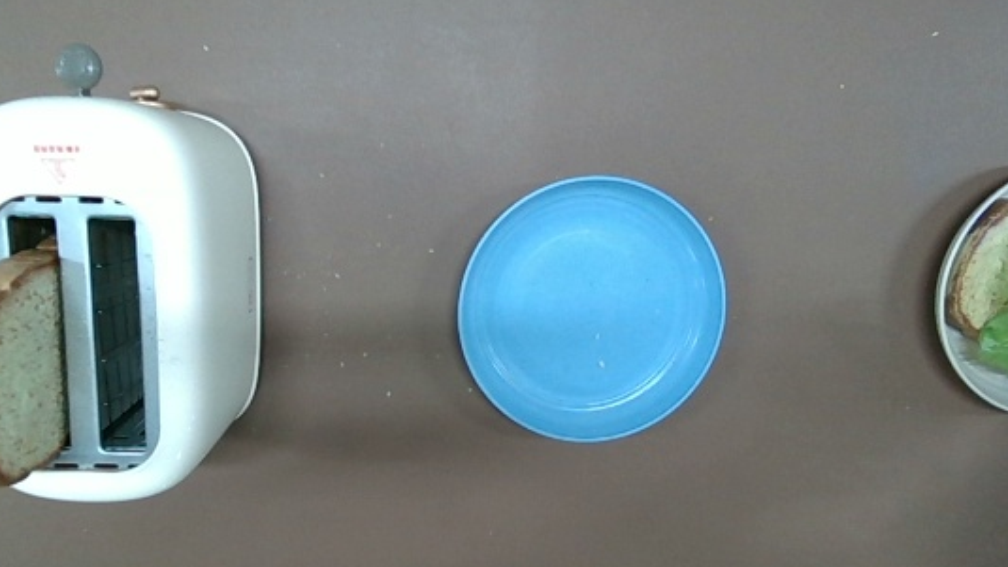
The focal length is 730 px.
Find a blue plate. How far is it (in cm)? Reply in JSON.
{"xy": [594, 285], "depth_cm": 55.0}
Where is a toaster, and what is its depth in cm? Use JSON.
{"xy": [142, 185], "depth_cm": 37.7}
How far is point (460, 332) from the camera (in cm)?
53.8
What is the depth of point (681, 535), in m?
0.597
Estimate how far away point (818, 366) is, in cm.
57.4
